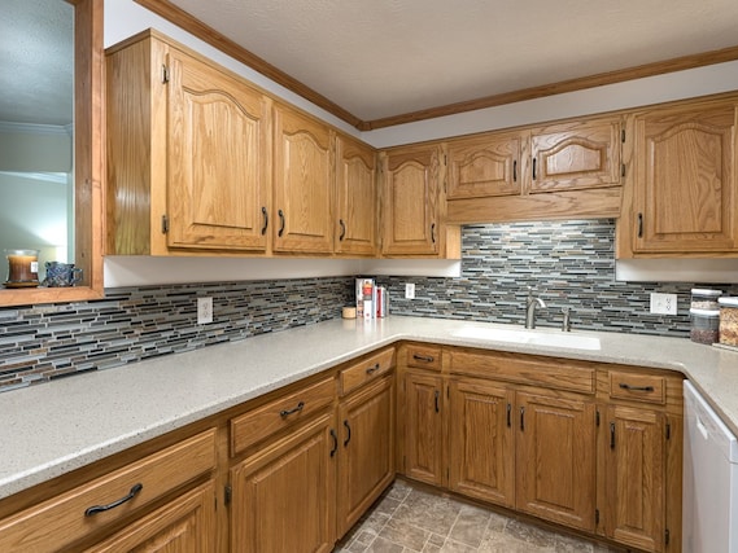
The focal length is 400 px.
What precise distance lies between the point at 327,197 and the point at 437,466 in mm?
1599

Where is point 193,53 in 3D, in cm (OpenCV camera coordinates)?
(-64, -82, 146)

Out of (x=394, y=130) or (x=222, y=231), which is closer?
(x=222, y=231)

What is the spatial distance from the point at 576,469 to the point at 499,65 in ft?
6.79

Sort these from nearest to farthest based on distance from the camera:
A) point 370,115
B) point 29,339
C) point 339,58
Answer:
1. point 29,339
2. point 339,58
3. point 370,115

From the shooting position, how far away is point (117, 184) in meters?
1.45

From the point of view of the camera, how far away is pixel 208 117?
1.51 m

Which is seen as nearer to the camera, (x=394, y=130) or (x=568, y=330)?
(x=568, y=330)

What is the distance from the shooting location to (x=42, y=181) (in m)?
1.60

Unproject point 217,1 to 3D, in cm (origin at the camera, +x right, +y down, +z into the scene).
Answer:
(-63, -114, 164)

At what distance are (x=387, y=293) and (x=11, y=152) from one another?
7.00 ft

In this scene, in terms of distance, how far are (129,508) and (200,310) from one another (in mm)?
984

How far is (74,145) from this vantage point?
4.86 feet

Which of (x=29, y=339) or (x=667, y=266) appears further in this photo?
(x=667, y=266)

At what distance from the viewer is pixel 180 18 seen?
1.73m

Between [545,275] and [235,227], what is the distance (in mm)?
1814

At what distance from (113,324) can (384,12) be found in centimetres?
168

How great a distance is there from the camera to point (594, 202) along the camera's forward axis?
205 cm

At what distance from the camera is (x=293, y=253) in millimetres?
1946

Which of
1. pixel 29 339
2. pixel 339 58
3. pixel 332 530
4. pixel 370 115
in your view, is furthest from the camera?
pixel 370 115

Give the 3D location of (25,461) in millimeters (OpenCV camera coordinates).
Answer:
(-699, 378, 809)

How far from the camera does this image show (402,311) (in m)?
2.90

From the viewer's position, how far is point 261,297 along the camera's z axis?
2157 mm
